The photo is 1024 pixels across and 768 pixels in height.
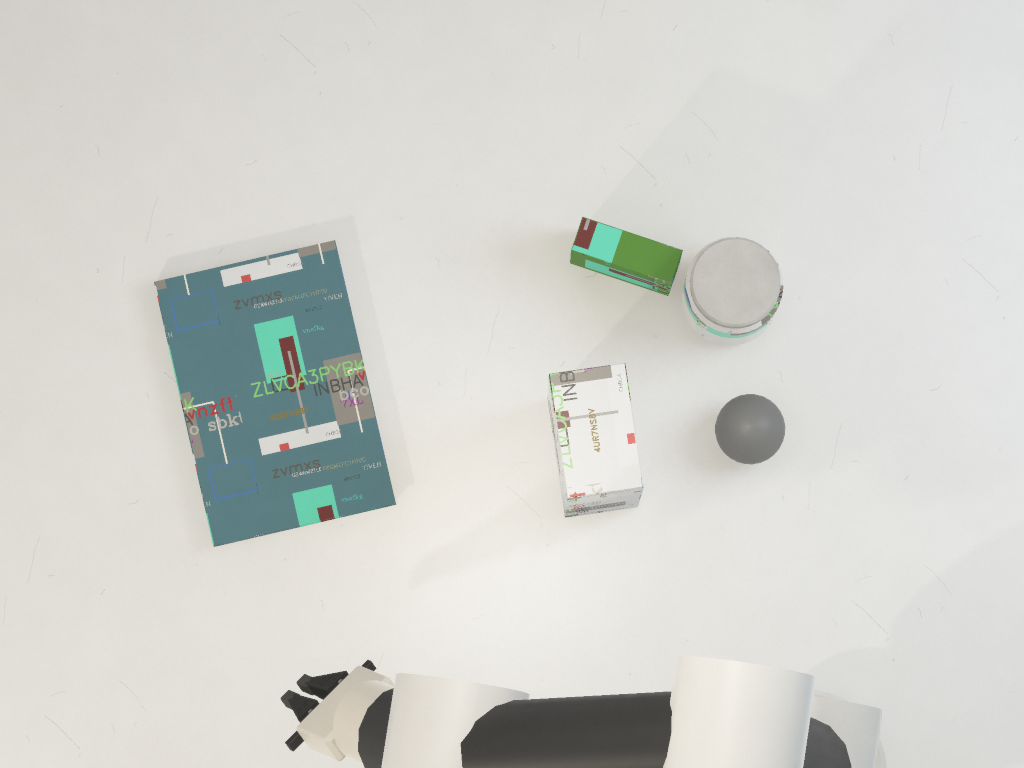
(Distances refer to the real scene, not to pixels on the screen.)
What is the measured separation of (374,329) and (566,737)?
0.515 metres

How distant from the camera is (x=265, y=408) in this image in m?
3.408

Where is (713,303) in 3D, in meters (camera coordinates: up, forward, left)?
(0.064, 3.331, -0.160)

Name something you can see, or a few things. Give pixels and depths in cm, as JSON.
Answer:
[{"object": "jar", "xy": [732, 291], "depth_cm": 333.2}, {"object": "box", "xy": [595, 440], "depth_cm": 324.7}]

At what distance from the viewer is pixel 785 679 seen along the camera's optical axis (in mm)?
2973

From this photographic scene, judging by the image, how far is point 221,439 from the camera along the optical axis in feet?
11.172

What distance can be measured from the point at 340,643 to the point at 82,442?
26.7 cm

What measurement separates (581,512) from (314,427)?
228mm

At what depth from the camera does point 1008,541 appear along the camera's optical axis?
340.7cm

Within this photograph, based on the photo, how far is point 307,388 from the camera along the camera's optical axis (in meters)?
3.410

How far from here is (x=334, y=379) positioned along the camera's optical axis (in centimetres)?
341.1

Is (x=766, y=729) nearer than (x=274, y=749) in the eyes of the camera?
Yes

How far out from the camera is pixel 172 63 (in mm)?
3456

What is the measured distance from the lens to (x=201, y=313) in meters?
3.418

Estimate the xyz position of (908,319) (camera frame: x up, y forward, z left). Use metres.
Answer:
(0.053, 3.429, -0.324)

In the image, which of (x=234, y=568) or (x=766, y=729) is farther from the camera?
(x=234, y=568)

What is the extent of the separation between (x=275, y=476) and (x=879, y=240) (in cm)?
53.0
